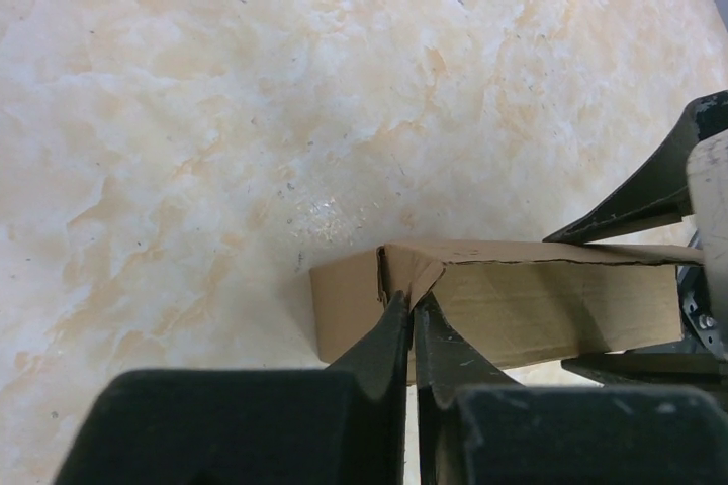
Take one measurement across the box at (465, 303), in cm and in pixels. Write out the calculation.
True span ≈ 19.7 cm
Endpoints: (314, 299), (679, 309)
Span in the image = √((679 - 314)² + (309 - 299)²) = 365 px
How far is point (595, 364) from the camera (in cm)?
19.9
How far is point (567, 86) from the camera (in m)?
0.37
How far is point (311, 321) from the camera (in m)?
0.24
